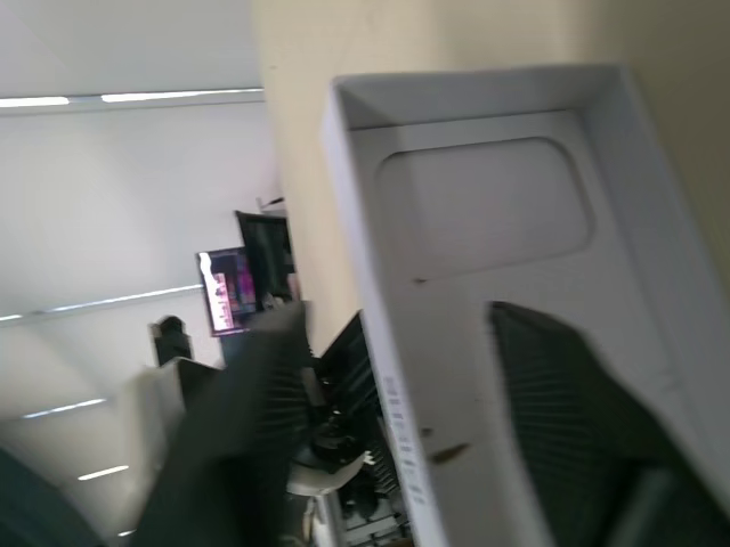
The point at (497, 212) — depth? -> 12.2 centimeters.
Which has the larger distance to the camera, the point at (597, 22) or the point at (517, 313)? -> The point at (597, 22).
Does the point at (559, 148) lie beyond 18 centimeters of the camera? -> No.
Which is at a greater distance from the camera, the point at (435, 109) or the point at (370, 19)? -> The point at (370, 19).
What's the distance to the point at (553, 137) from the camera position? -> 12.8 centimeters.
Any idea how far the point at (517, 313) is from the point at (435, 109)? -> 6.1 centimeters.
